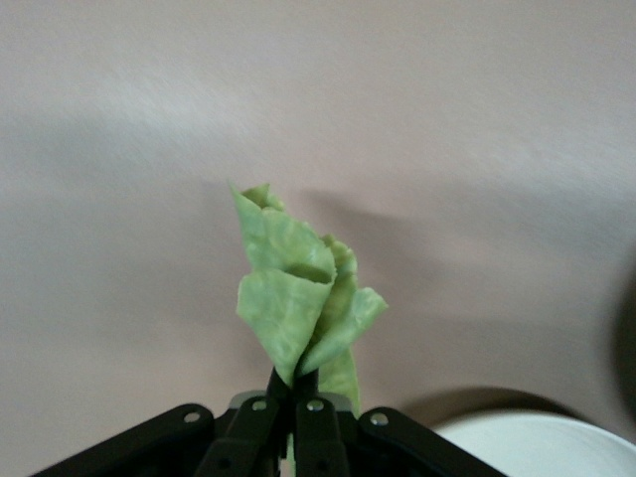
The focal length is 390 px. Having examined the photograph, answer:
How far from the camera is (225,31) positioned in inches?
8.23

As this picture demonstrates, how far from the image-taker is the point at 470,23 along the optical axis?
197 millimetres

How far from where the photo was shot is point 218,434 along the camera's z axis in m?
0.109

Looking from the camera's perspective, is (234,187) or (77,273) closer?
(234,187)

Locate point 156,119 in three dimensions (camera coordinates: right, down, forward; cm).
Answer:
(-9.6, -7.1, 22.2)

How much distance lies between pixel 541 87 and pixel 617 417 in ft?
0.649

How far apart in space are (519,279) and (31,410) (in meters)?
0.340

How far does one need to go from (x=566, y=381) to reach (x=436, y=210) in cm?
13.0

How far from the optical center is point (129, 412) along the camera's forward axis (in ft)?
0.871

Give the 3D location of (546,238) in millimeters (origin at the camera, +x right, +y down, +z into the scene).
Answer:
(126, -3, 214)

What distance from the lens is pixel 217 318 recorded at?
0.244m

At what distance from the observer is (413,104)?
0.207 meters

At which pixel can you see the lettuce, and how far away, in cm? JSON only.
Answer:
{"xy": [298, 303], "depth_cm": 13.1}

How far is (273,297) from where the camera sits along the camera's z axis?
13.2 centimetres

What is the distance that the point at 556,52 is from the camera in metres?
0.195

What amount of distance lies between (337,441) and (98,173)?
0.709 feet

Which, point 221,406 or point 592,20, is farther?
point 221,406

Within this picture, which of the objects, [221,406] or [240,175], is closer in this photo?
[240,175]
